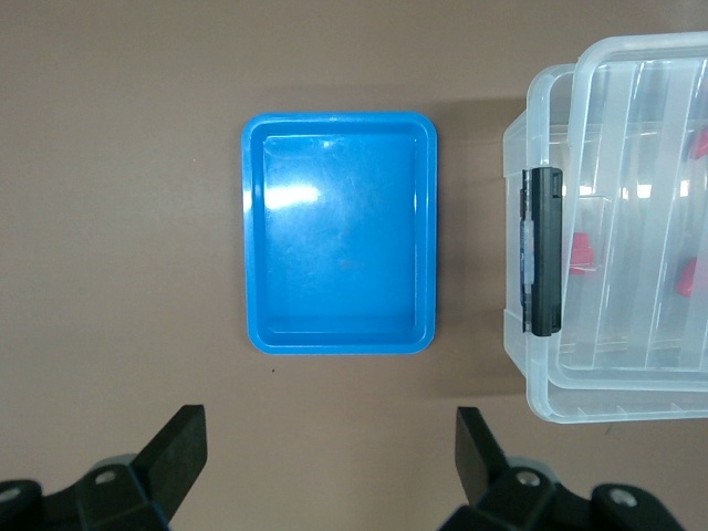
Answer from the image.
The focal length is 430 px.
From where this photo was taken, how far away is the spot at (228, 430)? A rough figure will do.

roughly 65 centimetres

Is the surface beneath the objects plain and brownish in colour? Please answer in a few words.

Yes, it is.

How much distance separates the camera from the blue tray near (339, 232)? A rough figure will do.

roughly 62 centimetres

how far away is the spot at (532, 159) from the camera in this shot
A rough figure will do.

roughly 45 centimetres

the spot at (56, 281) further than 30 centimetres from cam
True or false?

true

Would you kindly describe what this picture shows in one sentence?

The picture shows a shallow blue tray on a plain beige-brown surface beside a clear plastic container with a dark latch and some red objects inside, with two black gripper fingers visible at the bottom.

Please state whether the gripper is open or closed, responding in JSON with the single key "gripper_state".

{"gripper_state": "open"}

